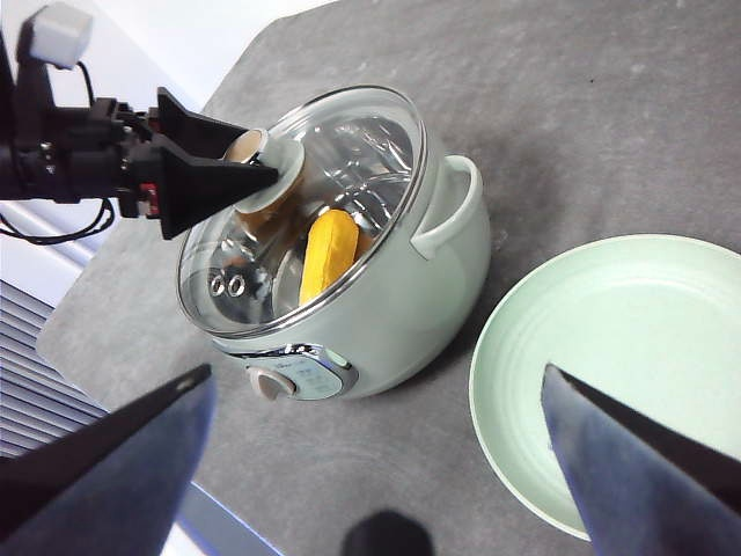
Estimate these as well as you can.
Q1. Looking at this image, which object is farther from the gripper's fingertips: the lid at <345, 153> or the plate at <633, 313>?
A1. the lid

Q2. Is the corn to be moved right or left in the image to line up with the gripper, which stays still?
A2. right

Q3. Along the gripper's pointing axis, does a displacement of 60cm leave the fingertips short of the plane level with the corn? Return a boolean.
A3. false

